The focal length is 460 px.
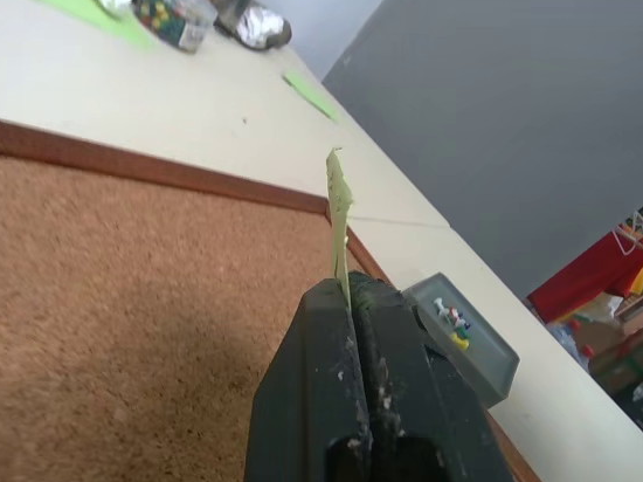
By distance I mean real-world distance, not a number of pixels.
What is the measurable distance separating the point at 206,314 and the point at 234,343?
15 millimetres

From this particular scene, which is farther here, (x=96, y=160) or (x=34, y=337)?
(x=96, y=160)

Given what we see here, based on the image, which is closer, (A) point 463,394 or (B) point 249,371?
(A) point 463,394

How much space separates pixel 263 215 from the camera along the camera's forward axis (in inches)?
10.27

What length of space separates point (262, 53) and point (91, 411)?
0.556 metres

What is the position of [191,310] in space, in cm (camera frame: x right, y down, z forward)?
(-4.8, 2.6, 16.7)

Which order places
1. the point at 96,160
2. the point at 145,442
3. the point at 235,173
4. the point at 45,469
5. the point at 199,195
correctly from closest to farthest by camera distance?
1. the point at 45,469
2. the point at 145,442
3. the point at 96,160
4. the point at 199,195
5. the point at 235,173

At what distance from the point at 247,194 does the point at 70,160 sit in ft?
0.326

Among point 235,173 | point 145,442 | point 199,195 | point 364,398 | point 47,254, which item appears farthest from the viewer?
point 235,173

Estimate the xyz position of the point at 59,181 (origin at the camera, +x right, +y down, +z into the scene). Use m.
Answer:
(-0.098, -0.022, 0.168)

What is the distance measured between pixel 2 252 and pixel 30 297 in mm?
18

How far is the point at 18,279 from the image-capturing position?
5.07 inches

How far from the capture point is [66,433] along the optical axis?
0.107 m

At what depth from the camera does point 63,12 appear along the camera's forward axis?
0.969ft

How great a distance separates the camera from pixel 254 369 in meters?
0.166

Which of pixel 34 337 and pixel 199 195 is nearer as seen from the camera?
pixel 34 337

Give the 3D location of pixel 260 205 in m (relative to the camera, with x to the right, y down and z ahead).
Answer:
(-0.036, -0.021, 0.267)

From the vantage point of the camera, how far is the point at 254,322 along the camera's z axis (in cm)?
18.6

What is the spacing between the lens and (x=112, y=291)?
5.83 inches

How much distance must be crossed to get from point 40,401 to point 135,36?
311mm

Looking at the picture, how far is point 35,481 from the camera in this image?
9.6cm

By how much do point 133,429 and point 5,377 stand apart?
0.111 ft

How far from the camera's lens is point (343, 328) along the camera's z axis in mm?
69
